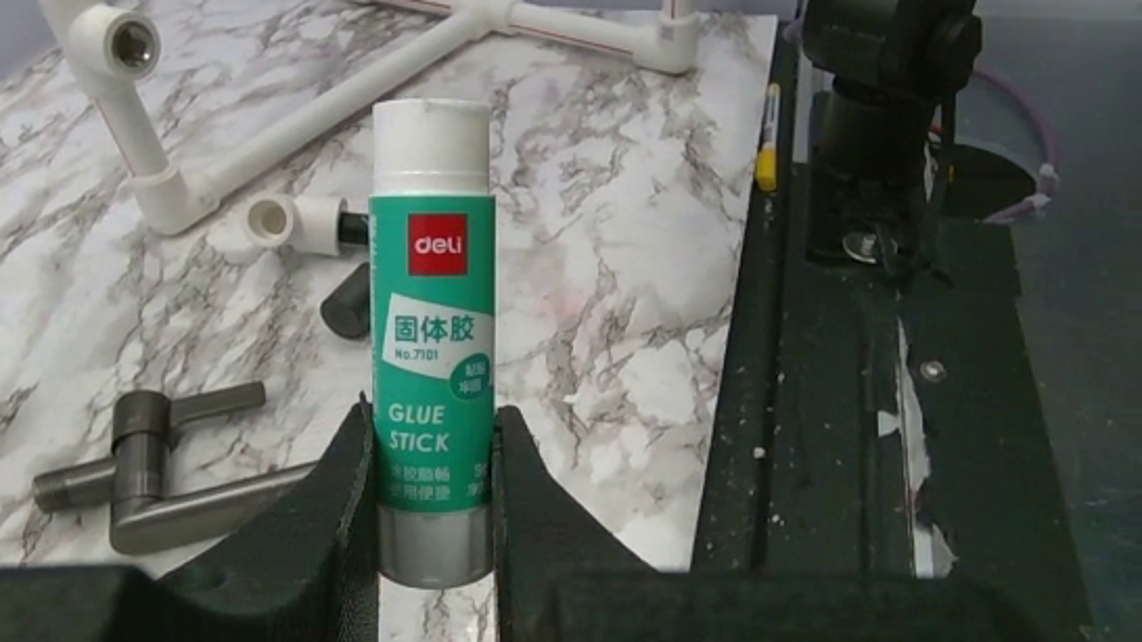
Q: In this picture, how far from the camera is the green glue stick?
A: 4.7 in.
Q: How much is the width of the green glue stick?
A: 0.7 in.
Q: What size is the green glue stick along its longest edge?
A: 2.9 in.
